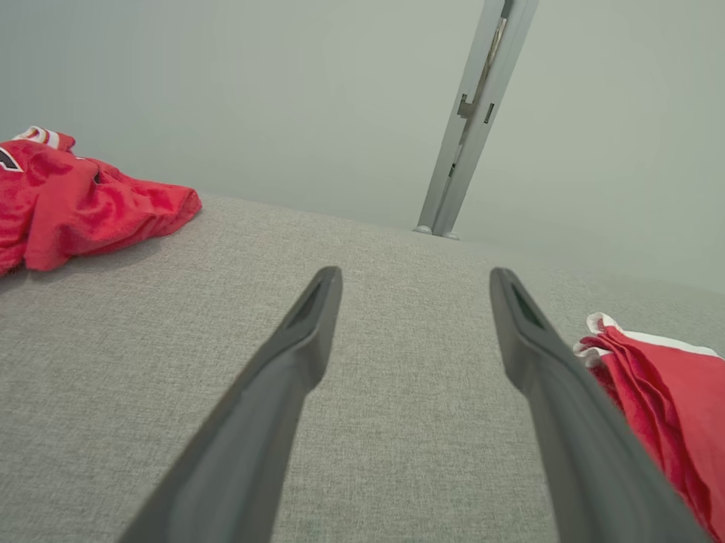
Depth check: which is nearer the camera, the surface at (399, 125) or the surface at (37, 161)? surface at (37, 161)
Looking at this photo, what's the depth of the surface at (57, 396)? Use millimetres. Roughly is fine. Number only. 196
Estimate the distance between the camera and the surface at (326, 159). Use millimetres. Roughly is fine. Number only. 669
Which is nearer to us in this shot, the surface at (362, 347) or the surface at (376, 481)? surface at (376, 481)
